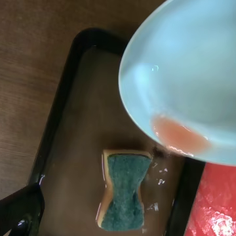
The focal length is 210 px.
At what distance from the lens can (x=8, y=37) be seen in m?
0.253

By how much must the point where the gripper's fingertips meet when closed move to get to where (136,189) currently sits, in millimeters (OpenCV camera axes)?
(9, 50, 157)

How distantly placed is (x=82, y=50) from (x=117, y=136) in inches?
4.33

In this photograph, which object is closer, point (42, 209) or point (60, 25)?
point (42, 209)

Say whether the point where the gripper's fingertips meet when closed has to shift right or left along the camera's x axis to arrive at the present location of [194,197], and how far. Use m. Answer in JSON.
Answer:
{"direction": "right", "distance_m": 0.080}

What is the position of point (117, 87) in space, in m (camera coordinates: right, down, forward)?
(0.000, -0.038, 0.269)

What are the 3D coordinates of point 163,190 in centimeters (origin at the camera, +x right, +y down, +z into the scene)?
(6.2, 9.8, 28.0)

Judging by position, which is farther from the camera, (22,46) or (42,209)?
(22,46)

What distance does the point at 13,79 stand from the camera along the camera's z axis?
0.838ft

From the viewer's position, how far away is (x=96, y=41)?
251 millimetres

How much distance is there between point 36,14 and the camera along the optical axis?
257 mm

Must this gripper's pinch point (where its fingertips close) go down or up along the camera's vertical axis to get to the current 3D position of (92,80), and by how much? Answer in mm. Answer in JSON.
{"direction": "up", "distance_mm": 79}

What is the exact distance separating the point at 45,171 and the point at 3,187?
48 millimetres

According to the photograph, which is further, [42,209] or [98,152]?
[98,152]

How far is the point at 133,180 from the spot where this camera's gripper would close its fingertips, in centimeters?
15.9

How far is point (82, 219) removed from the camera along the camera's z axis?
0.878 feet

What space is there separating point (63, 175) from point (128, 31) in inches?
7.65

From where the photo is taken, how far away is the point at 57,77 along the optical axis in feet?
0.858

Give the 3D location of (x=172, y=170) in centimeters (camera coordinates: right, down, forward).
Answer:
(7.4, 7.2, 28.1)

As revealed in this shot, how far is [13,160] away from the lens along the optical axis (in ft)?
0.847

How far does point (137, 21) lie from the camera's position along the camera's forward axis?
0.893ft

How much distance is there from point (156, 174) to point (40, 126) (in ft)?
0.512

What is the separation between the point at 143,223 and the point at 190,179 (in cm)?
8.0

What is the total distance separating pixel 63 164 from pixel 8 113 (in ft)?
0.271

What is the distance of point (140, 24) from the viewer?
0.273m
